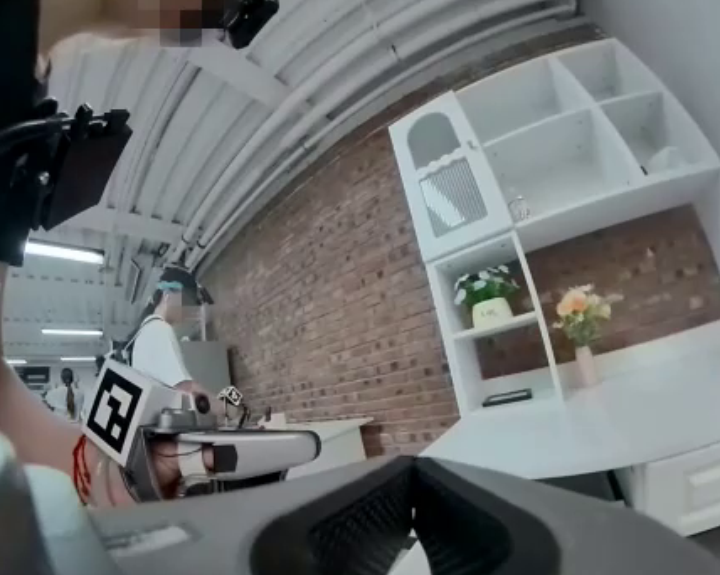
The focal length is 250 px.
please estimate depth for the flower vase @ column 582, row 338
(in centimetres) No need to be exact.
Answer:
55 centimetres.
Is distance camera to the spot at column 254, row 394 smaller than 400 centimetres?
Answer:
Yes.
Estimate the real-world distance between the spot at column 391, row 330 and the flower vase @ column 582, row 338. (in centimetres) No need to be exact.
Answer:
85 centimetres.
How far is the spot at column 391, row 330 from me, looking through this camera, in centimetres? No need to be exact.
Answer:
123 centimetres.
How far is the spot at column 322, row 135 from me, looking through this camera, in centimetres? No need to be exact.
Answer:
170 centimetres.
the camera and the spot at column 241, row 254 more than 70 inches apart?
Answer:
Yes.
